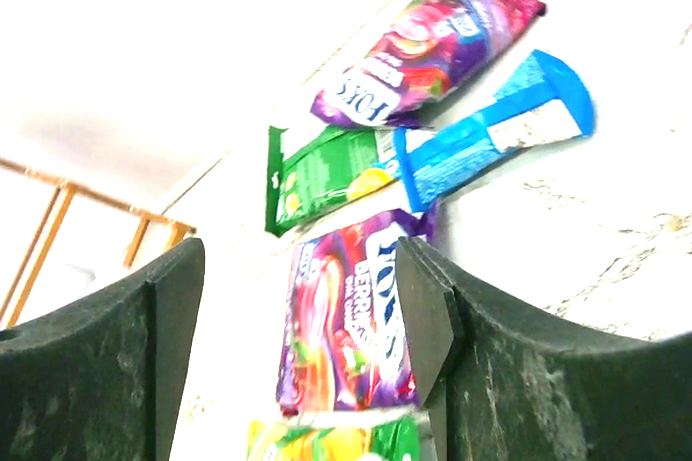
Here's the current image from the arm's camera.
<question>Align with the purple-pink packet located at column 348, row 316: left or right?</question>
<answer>Right</answer>
